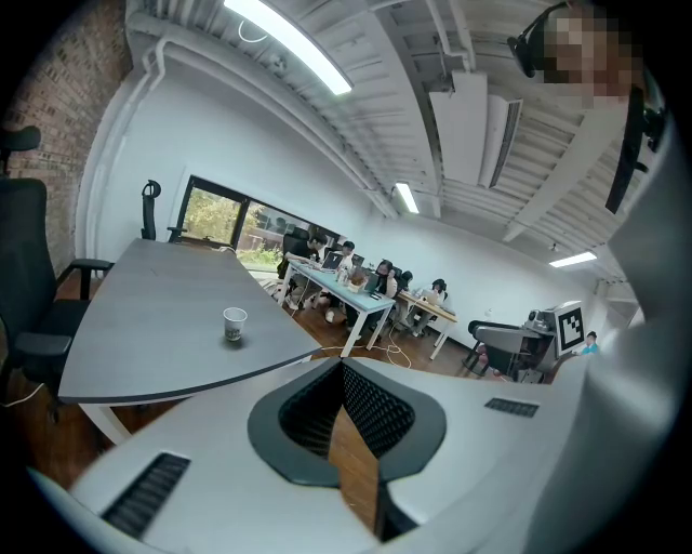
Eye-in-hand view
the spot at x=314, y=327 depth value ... 206 cm
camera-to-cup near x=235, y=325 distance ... 43 cm
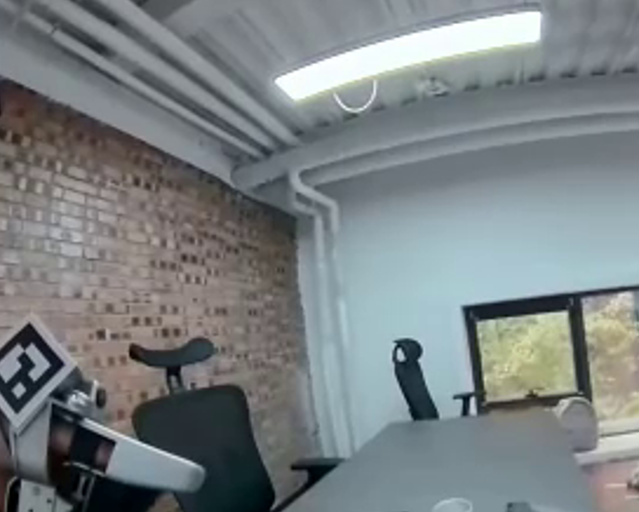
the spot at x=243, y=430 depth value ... 137 cm
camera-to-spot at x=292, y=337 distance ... 283 cm
